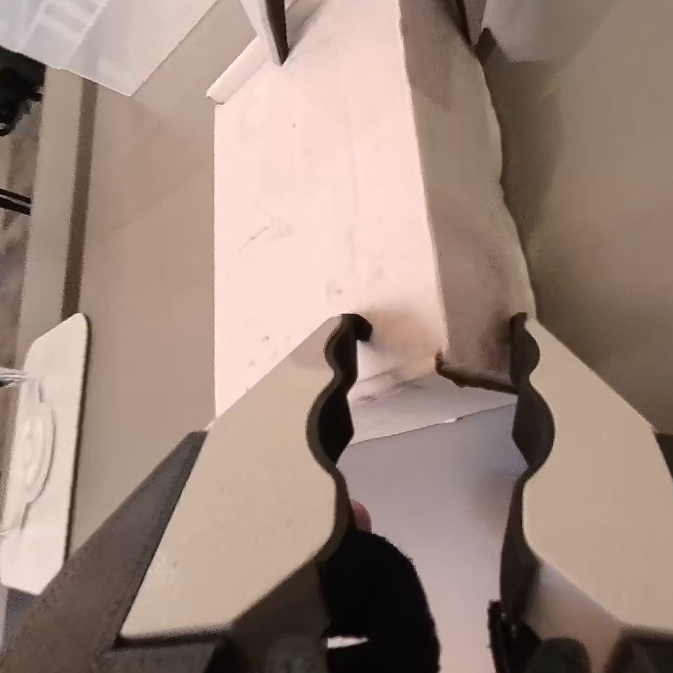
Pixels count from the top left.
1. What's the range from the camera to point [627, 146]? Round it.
roughly 15 cm
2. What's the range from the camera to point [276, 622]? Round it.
roughly 7 cm
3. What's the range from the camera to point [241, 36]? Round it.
roughly 36 cm
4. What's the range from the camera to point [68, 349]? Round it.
roughly 49 cm
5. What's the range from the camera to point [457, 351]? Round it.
roughly 12 cm
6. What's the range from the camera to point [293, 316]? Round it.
roughly 17 cm
